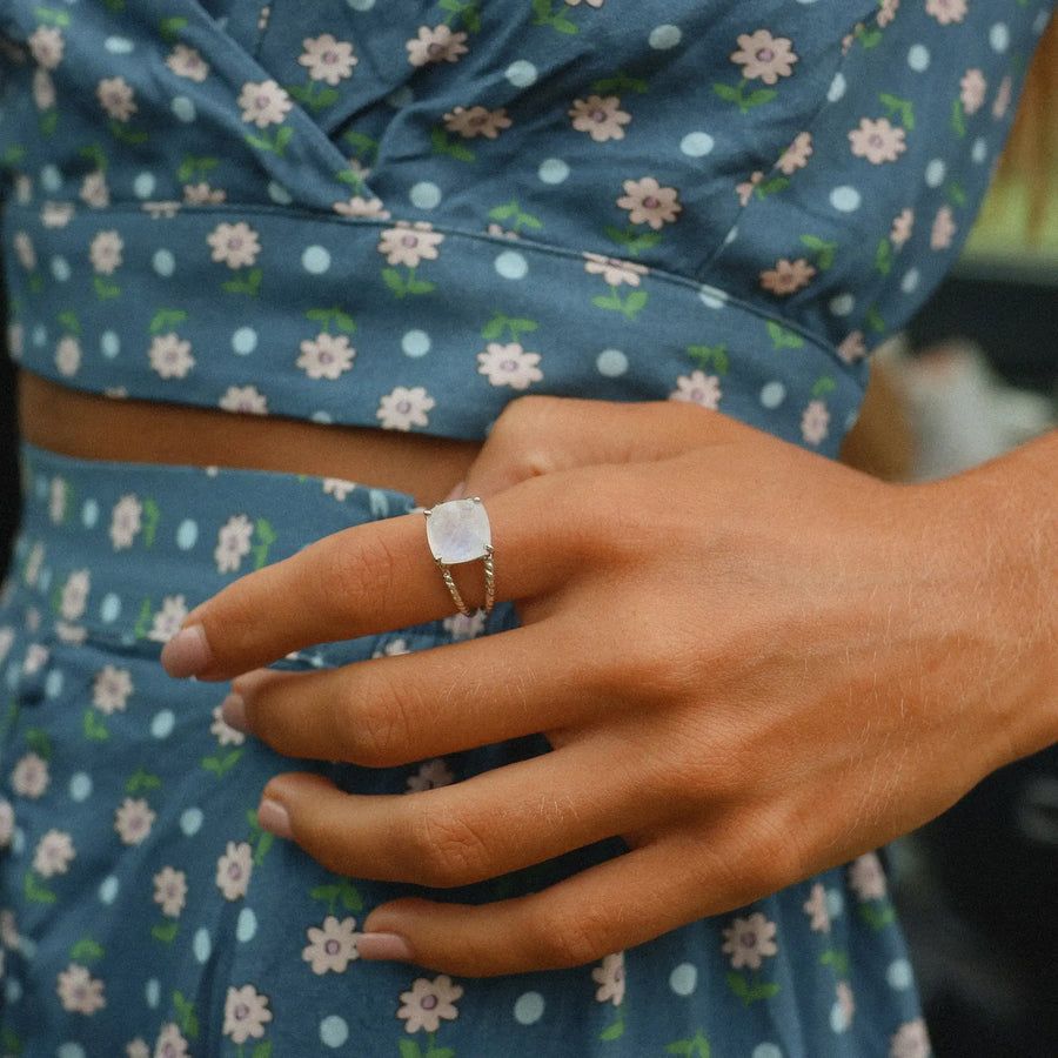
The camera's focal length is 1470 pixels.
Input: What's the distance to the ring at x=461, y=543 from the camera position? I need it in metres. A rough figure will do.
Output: 0.25 m
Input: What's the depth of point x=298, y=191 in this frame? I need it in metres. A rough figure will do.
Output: 0.28 m
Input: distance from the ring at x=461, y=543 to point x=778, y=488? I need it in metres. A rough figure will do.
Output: 0.06 m
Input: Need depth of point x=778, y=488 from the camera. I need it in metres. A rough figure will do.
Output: 0.26 m
